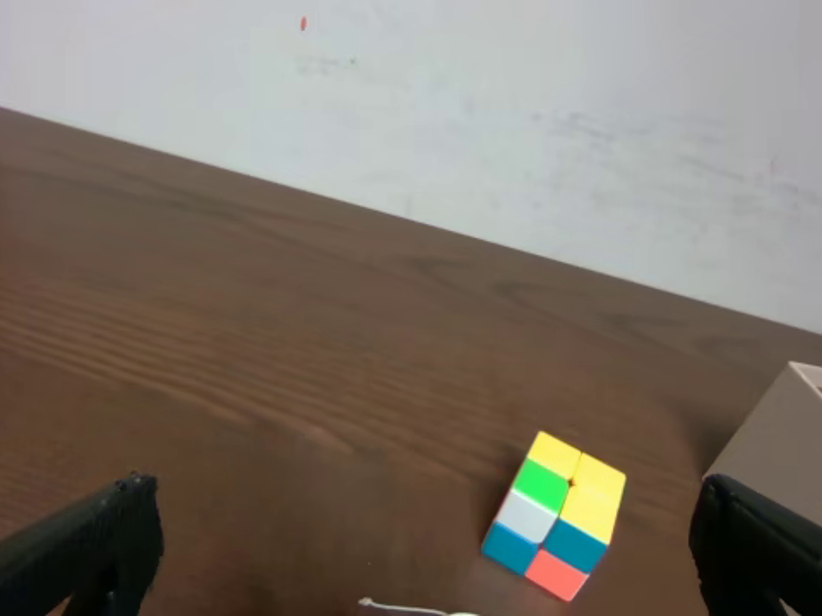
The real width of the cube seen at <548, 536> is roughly 4.9 cm.
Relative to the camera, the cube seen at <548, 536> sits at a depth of 26.0 cm.
